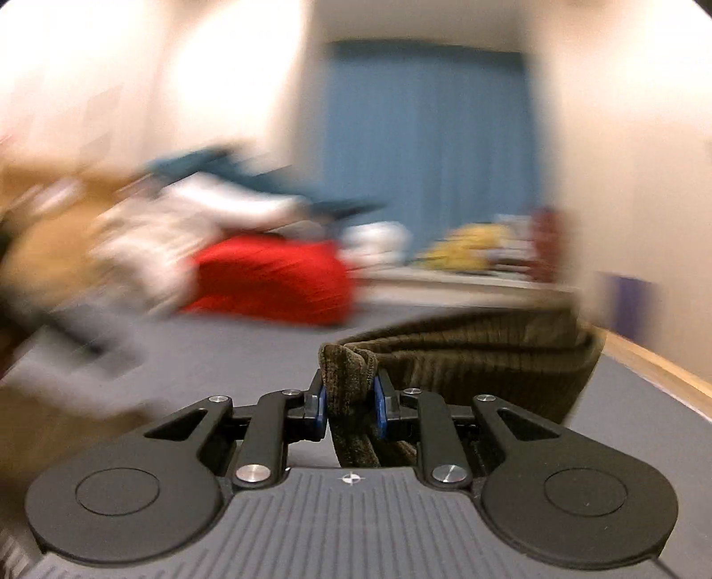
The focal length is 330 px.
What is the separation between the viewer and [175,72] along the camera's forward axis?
1.54 metres

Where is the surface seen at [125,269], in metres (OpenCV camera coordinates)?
(-0.929, -0.130, 1.132)

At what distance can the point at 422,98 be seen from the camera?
1974 mm

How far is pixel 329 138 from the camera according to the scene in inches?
83.05

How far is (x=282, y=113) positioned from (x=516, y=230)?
4.648 ft

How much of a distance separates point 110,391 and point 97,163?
127.6cm

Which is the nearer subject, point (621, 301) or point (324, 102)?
point (621, 301)

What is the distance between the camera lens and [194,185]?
119.0cm

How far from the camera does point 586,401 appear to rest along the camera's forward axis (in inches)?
18.89

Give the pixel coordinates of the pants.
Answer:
[467, 356]

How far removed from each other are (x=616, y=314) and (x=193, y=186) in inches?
69.00

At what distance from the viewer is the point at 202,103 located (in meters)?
1.54

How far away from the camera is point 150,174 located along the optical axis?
1336mm

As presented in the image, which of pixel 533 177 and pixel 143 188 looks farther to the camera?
pixel 533 177

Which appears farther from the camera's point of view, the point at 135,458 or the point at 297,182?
the point at 297,182

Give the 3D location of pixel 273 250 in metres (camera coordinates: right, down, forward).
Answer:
(-0.247, -0.158, 1.006)

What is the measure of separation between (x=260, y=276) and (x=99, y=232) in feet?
2.98

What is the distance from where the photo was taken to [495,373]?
152mm
